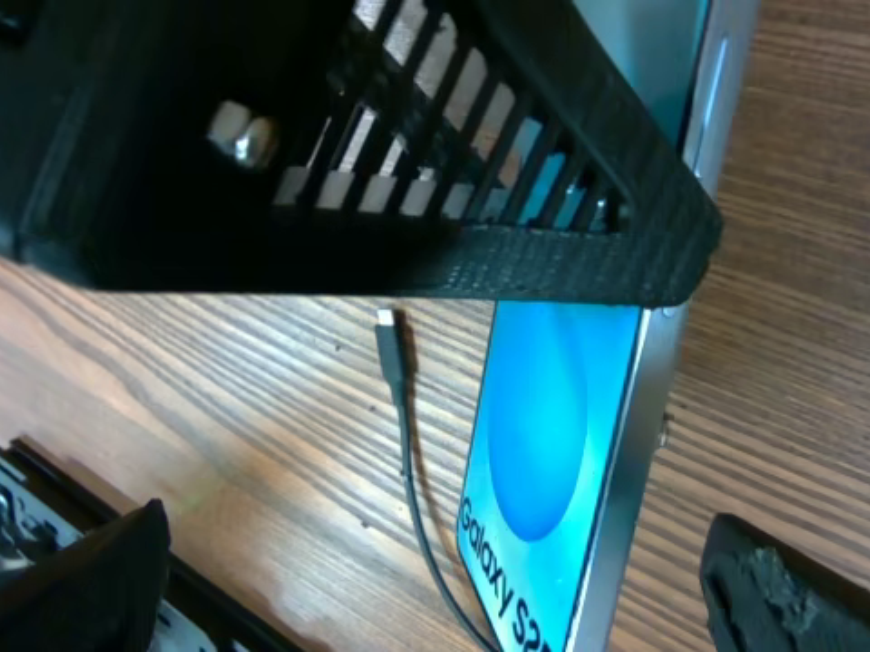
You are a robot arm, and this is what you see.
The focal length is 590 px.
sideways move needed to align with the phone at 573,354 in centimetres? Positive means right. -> 2.4
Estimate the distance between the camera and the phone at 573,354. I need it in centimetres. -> 10.4
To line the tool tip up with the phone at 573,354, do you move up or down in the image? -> up
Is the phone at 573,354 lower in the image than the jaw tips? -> no
